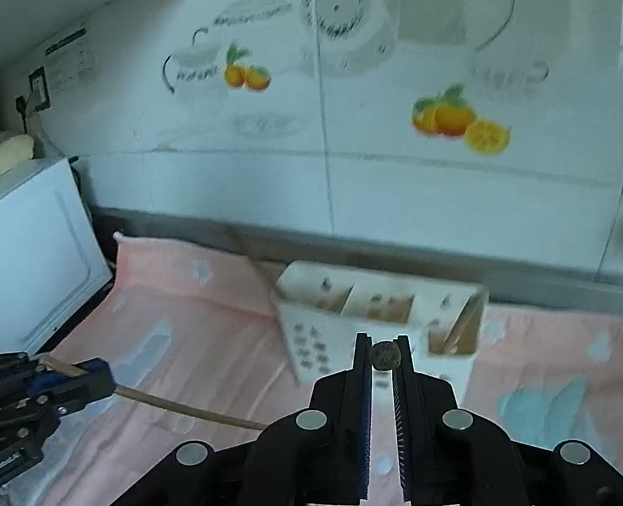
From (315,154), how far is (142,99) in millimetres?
290

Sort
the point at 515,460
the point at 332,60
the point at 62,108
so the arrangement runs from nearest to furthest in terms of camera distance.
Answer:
the point at 515,460 → the point at 332,60 → the point at 62,108

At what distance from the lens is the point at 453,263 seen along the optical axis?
41.2 cm

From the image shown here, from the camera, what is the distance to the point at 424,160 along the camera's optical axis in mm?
380

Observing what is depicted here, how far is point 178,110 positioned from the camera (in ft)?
1.575

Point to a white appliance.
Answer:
(23,262)

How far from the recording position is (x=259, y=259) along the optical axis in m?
0.522

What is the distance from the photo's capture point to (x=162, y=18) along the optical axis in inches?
16.08

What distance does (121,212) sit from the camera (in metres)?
0.648

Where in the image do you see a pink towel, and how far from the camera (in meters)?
(595, 387), 0.345 meters

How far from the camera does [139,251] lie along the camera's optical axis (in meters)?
0.595

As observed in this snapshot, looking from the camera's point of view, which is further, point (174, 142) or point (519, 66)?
point (174, 142)

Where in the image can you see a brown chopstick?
(190, 411)

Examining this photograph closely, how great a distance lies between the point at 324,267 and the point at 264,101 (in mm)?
205

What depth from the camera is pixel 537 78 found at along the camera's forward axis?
0.282 meters

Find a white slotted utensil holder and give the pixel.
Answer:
(378, 312)

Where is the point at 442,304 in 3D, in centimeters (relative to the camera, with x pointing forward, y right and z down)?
(35.1, 12.5, 5.0)

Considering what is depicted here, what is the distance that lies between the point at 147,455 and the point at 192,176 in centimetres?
37.7

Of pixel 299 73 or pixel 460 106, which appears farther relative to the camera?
pixel 299 73

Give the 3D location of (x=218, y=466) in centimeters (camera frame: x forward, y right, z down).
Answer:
(6.8, -2.1, 4.3)

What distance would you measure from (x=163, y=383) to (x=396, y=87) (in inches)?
17.62
